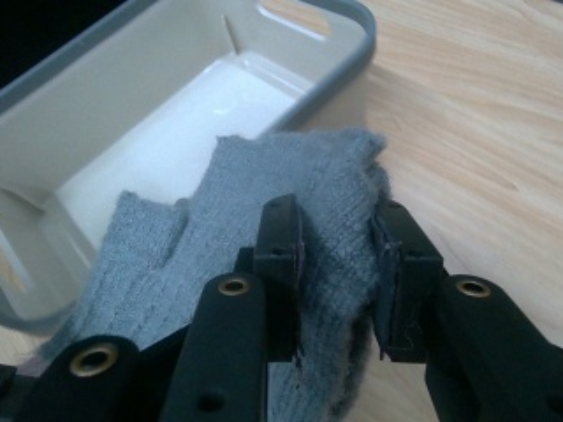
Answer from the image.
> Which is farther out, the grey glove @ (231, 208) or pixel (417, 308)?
the grey glove @ (231, 208)
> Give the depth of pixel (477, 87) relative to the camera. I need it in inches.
11.8 in
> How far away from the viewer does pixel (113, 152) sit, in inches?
13.6 in
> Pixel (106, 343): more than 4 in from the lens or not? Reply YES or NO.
NO
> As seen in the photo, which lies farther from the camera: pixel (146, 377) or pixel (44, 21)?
pixel (44, 21)
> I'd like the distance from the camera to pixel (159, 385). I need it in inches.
2.5 in
